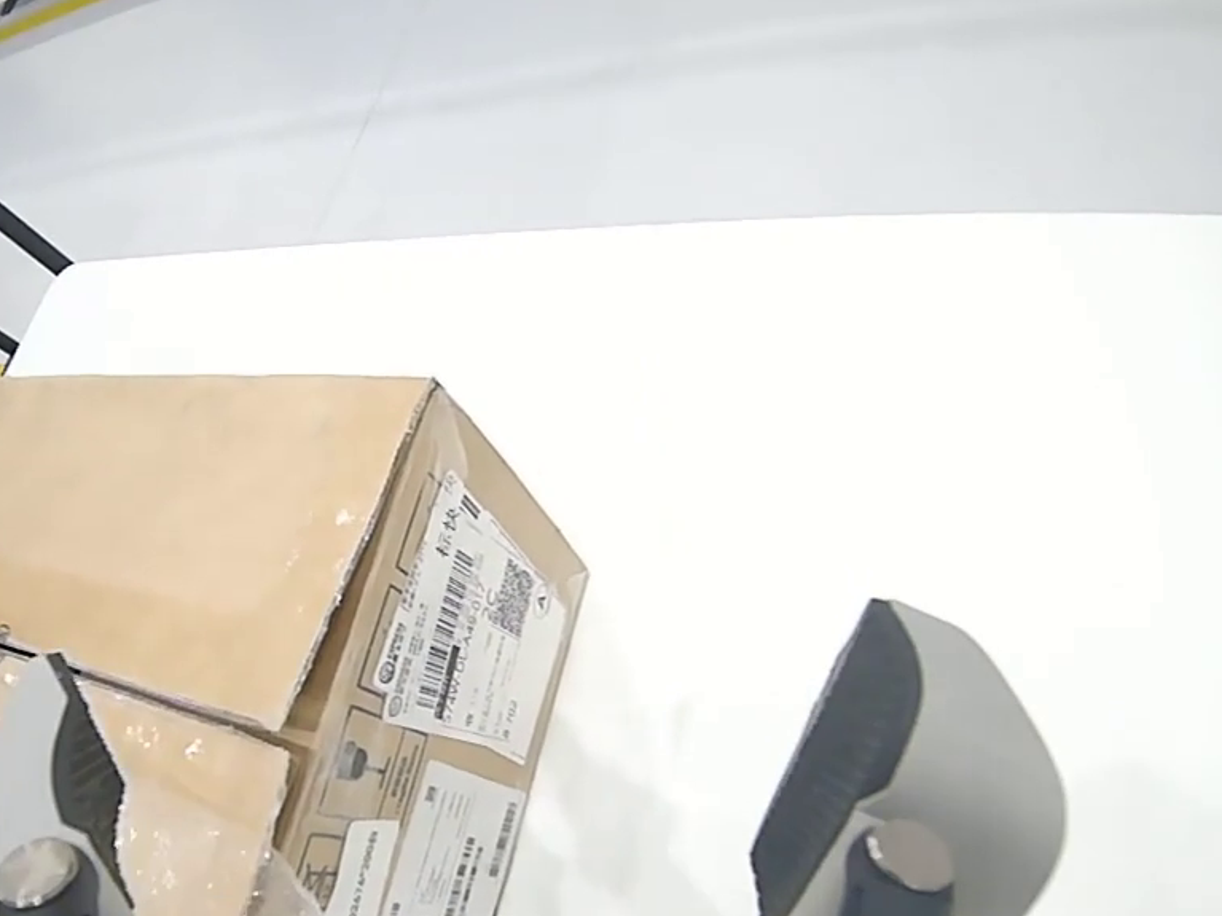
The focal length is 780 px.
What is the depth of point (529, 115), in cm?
138.3
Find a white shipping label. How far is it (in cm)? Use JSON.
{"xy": [473, 644], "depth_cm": 29.2}
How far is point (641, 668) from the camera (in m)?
0.354
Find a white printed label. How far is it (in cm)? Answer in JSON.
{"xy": [445, 889], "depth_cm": 30.1}
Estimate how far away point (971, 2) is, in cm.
110.7
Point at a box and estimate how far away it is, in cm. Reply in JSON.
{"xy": [303, 585], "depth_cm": 23.3}
